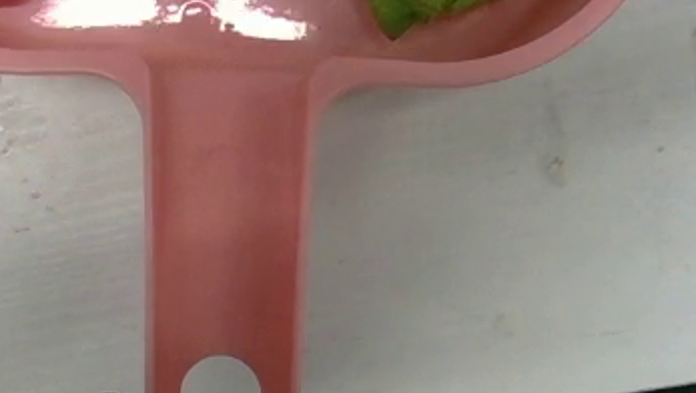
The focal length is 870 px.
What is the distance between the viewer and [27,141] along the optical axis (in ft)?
0.595

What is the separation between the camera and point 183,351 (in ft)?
0.431

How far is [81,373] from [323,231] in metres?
0.066

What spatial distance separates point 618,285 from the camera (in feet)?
0.686

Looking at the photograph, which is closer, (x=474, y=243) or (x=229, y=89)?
(x=229, y=89)

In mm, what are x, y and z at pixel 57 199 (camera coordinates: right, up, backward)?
(-63, -1, -185)

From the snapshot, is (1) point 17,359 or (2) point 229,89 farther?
(1) point 17,359

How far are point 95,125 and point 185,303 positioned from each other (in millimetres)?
67

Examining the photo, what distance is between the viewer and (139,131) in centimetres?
18.4

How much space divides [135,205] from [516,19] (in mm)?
87

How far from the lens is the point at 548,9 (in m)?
0.148

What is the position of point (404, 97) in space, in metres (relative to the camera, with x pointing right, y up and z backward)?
(0.011, 0.020, -0.191)

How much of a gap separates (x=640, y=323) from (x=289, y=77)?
0.401 feet

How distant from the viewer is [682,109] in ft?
0.659

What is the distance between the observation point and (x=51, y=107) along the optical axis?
18.1 cm

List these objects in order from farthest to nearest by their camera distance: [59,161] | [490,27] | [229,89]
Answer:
[59,161] > [490,27] > [229,89]

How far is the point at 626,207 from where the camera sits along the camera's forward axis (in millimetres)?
205

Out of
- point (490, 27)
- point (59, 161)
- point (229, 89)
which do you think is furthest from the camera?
point (59, 161)

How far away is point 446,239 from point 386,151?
25 mm

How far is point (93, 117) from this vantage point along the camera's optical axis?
182mm

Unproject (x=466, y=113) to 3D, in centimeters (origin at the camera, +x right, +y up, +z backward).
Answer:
(2.5, 1.7, -19.4)
